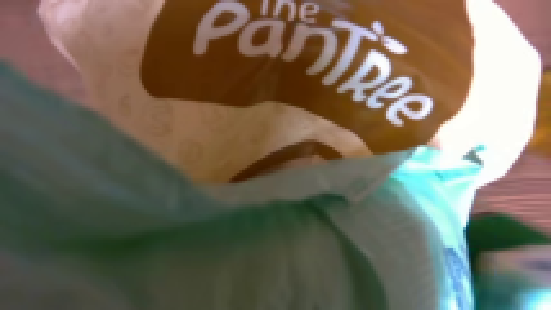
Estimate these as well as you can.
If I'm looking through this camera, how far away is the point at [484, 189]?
Roughly 0.196 metres
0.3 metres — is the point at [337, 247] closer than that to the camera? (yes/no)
Yes
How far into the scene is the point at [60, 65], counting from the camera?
Roughly 0.139 metres
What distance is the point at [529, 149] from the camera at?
Roughly 0.193 metres
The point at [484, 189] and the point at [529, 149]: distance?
Roughly 0.041 metres
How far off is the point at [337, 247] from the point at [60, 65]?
Roughly 0.165 metres
